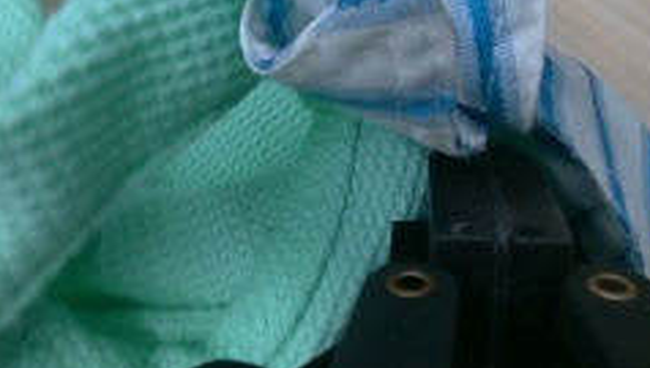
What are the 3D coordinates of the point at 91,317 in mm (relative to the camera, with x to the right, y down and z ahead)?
(-36, 21, 101)

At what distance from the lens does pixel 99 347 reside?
0.329 feet

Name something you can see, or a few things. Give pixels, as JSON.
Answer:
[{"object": "green fabric", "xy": [45, 173]}]

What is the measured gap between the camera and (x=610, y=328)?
6.0 cm

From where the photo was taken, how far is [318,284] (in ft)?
0.31

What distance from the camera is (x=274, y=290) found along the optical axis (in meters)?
0.10

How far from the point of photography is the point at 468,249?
0.243 feet

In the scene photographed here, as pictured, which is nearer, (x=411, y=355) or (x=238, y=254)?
(x=411, y=355)

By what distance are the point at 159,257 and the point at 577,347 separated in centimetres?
6.6

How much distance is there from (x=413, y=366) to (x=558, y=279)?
26 millimetres

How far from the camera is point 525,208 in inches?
3.09

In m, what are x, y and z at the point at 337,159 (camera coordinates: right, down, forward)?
(0.002, -0.004, 0.103)

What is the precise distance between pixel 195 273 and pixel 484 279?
0.05 m

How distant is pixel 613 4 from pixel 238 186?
9.2cm

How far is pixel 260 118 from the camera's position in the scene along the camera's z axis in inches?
4.85

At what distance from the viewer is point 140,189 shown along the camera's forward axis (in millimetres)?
104
